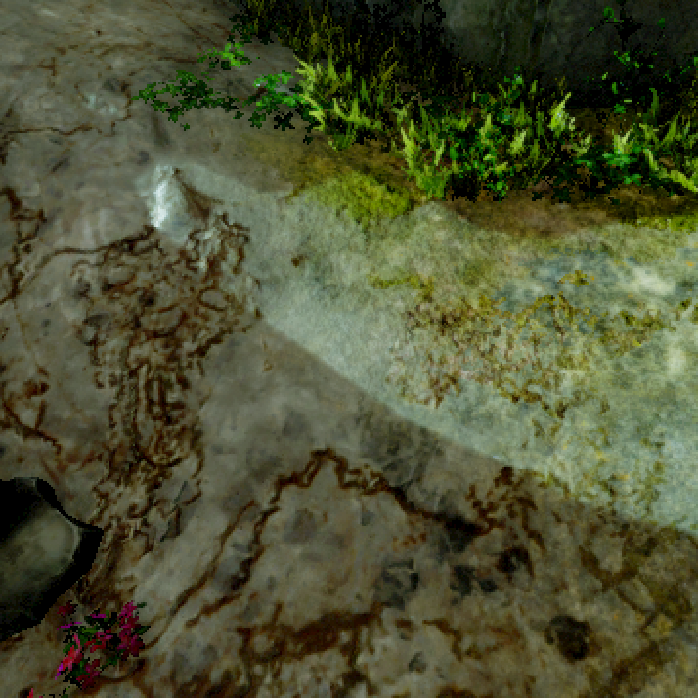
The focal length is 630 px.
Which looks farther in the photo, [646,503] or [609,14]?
[609,14]

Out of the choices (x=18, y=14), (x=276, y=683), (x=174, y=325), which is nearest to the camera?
(x=276, y=683)

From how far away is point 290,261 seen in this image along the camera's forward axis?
4658 mm

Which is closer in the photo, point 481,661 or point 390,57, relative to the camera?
point 481,661

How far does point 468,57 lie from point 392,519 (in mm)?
4658

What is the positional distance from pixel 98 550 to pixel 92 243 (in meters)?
2.28

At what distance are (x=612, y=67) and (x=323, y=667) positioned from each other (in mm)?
5310

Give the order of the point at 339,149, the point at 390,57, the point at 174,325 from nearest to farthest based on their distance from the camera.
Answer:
1. the point at 174,325
2. the point at 339,149
3. the point at 390,57

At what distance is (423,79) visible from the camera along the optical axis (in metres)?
5.73

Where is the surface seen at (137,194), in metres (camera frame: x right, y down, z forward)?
(-1.62, -1.24, 5.19)

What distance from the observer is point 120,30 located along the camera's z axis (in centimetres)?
628

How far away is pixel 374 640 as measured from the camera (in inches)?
127

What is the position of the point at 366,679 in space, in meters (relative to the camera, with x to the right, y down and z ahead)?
(0.11, 1.53, 3.14)

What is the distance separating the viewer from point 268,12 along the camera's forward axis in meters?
6.52

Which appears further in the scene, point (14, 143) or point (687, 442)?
point (14, 143)

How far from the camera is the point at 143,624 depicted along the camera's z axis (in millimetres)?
3584

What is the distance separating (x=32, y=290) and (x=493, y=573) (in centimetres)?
377

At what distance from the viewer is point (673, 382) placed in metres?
3.49

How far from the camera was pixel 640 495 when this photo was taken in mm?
3187

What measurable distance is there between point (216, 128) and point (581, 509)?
14.1 ft

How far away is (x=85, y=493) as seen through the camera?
4.09 meters

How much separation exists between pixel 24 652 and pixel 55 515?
2.17ft

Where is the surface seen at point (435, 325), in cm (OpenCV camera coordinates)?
(59, -17, 414)
